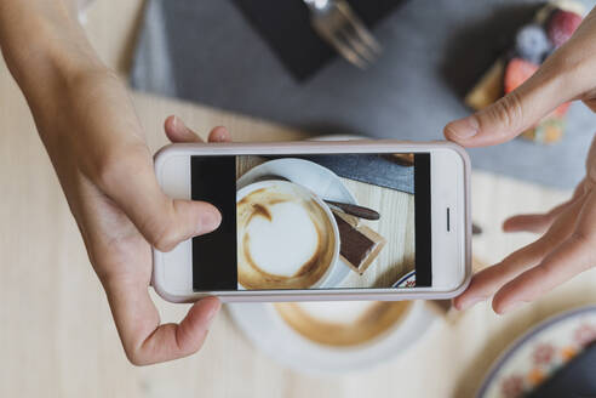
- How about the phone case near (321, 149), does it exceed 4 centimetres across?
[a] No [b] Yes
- [b] Yes
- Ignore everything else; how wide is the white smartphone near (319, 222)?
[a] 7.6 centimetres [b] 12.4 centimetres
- [a] 7.6 centimetres
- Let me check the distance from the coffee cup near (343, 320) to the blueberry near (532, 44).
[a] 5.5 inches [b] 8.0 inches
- [b] 8.0 inches
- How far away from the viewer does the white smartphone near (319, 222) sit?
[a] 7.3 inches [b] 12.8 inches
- [b] 12.8 inches
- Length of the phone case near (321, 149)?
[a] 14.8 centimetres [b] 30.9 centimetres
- [a] 14.8 centimetres
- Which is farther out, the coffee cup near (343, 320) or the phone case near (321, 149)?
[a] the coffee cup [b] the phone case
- [a] the coffee cup
